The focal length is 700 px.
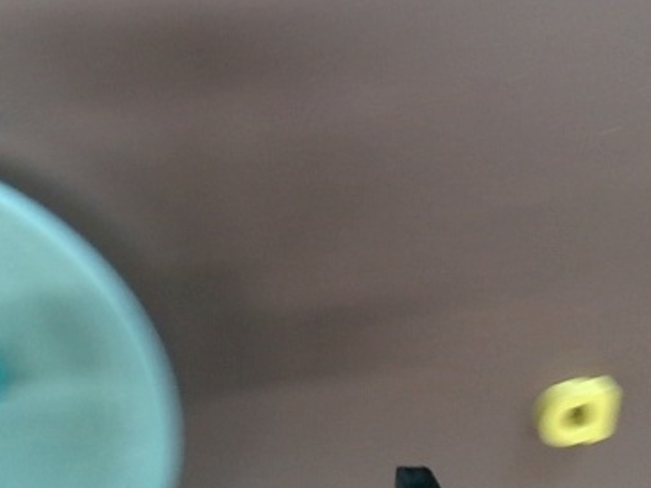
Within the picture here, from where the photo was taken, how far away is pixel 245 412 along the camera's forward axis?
0.249 metres

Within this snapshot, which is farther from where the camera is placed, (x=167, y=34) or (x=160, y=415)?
(x=160, y=415)

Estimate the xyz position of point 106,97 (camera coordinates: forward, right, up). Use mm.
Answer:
(196, -64, 43)

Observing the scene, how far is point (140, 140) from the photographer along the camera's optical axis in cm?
20.3

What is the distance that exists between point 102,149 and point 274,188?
55mm

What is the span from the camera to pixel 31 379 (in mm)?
218

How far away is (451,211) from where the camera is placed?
23.5cm

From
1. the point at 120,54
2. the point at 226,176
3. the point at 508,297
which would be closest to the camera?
the point at 120,54

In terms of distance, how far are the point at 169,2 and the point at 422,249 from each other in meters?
0.114

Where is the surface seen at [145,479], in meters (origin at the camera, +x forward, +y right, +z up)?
(0.225, -0.059, -0.078)

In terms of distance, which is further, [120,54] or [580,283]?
[580,283]

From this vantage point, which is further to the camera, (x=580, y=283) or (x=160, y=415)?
(x=580, y=283)

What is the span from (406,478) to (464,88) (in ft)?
0.405

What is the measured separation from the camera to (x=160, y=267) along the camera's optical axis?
0.723ft

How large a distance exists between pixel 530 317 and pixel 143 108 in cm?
15.3

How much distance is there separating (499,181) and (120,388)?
14.1 cm

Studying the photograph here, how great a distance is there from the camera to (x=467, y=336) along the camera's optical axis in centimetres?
25.6

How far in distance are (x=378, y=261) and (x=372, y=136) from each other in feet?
0.142

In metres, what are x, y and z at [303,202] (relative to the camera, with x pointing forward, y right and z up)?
(0.223, -0.008, 0.013)

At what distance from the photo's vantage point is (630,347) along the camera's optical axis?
273 millimetres

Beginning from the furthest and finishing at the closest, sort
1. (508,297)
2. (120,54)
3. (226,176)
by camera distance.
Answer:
(508,297) → (226,176) → (120,54)

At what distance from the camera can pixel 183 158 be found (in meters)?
0.209

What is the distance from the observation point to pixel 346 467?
26.8cm
